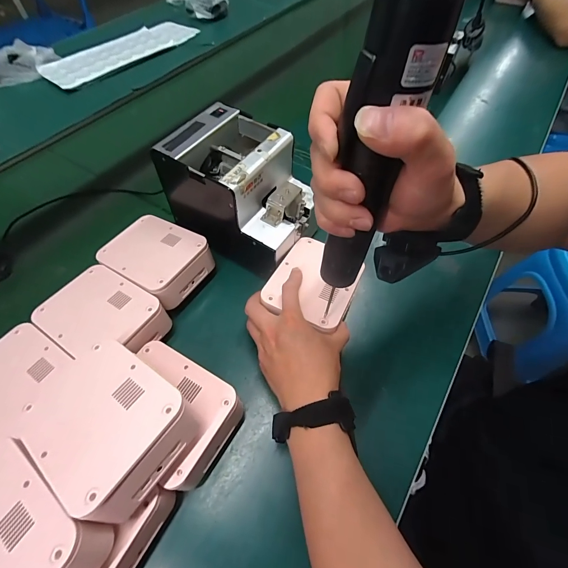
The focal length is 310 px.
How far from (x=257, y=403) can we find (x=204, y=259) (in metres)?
0.192

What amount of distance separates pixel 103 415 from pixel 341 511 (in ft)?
0.656

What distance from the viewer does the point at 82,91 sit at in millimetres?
749

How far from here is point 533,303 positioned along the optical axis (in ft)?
3.939

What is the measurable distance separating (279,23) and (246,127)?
91.7 centimetres

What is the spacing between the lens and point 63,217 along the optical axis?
512mm

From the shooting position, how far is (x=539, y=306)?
46.92 inches

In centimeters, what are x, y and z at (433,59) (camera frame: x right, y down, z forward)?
(6.7, -10.1, 14.0)

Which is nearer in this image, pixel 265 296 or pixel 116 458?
pixel 116 458

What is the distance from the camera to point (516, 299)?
1222 millimetres

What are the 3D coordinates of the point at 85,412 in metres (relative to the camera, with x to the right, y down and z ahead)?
(-0.160, 0.104, 0.252)

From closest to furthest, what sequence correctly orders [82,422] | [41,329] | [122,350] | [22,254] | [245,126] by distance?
1. [82,422]
2. [122,350]
3. [41,329]
4. [245,126]
5. [22,254]

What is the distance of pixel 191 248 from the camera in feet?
1.302

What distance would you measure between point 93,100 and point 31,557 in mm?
876

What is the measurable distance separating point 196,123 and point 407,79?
0.313 metres

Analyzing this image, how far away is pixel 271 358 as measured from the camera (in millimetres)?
321

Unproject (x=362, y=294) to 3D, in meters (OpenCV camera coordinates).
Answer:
(0.107, 0.015, 0.426)

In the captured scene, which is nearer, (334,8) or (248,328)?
(248,328)

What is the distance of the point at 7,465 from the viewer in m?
0.240

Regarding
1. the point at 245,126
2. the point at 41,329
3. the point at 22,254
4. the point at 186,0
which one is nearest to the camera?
the point at 41,329

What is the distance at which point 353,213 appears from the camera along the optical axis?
0.201m

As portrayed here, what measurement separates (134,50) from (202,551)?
3.566 feet

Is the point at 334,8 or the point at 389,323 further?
the point at 334,8
